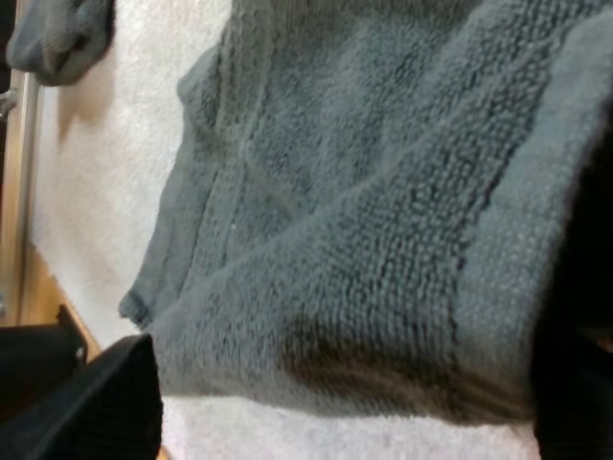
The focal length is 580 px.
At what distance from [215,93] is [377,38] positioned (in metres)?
0.098

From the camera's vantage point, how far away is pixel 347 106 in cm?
19.1

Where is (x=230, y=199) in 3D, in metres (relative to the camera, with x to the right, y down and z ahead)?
(-0.036, -0.017, 0.256)

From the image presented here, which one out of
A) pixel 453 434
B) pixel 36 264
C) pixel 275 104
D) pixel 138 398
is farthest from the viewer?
pixel 36 264

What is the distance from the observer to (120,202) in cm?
38.0

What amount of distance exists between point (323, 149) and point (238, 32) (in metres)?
0.074

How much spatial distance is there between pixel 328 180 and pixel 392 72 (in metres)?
0.043

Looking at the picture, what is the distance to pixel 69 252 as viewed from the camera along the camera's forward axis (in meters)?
0.475

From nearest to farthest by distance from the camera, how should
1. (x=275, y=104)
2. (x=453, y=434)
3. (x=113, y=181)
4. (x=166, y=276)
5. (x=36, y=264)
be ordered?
(x=453, y=434), (x=275, y=104), (x=166, y=276), (x=113, y=181), (x=36, y=264)

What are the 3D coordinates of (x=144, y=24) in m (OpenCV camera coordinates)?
(-0.099, -0.126, 0.346)

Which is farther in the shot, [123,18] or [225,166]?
[123,18]

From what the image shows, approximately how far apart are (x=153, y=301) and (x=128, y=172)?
0.294 ft

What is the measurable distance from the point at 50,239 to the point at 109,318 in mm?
168

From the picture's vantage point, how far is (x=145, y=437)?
0.099 metres

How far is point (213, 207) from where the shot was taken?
0.883 ft

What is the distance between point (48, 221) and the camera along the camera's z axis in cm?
52.9

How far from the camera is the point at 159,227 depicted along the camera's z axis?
1.052 feet

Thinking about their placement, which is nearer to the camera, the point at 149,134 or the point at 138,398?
the point at 138,398

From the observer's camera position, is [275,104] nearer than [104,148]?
Yes

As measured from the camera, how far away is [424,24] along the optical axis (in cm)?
16.4

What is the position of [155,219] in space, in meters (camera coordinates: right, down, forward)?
(-0.090, -0.011, 0.333)

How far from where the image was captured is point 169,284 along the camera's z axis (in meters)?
0.311

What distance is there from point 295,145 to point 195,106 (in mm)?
75
